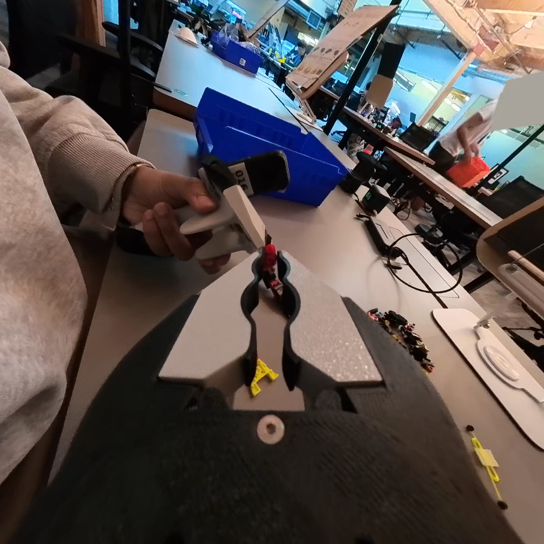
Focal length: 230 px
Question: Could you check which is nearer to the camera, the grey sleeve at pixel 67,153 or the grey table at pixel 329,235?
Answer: The grey sleeve

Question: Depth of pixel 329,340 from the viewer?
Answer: 7.5 cm

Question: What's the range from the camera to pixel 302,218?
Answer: 48.3 cm

